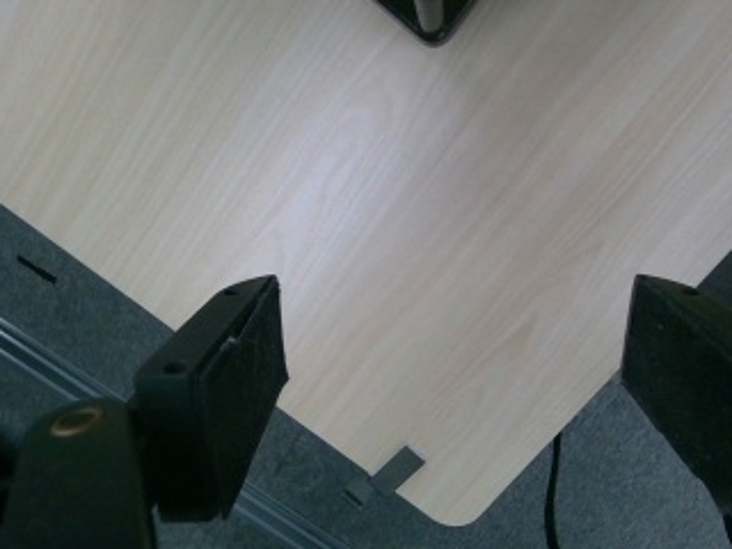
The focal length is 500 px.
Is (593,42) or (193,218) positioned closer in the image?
(593,42)

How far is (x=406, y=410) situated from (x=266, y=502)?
0.94m

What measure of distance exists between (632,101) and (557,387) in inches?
7.88

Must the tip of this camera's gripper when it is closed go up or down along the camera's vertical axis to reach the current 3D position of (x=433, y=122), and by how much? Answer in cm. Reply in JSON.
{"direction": "up", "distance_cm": 10.8}

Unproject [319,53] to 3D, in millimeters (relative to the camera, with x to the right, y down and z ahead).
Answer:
(-30, -144, 326)

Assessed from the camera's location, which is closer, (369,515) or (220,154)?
(220,154)

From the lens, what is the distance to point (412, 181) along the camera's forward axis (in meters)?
0.33

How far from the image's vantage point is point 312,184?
1.131 ft

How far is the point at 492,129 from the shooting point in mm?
320

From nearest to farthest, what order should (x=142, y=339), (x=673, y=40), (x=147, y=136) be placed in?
(x=673, y=40) < (x=147, y=136) < (x=142, y=339)

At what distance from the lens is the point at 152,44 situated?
0.34m

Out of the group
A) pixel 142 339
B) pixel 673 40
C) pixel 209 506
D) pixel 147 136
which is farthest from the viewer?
pixel 142 339

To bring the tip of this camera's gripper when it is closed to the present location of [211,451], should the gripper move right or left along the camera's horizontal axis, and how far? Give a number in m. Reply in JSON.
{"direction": "left", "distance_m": 0.040}

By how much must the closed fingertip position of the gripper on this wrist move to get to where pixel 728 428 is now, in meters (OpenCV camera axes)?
(0.033, 0.014, -0.046)

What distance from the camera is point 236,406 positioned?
0.08 meters

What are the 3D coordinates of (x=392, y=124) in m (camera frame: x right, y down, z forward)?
(0.018, -0.099, 0.329)

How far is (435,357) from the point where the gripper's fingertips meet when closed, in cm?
25.4

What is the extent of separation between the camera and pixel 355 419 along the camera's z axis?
0.38 m

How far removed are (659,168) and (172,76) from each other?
0.33 meters

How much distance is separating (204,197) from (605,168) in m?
0.27

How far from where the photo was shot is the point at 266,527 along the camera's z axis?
1187 millimetres

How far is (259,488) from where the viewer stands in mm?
1166

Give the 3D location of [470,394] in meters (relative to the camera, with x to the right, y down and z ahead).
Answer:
(0.077, 0.088, 0.360)

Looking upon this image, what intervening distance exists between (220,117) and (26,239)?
985 mm

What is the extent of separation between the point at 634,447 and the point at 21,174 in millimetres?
1160

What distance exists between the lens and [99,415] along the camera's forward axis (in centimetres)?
6.6
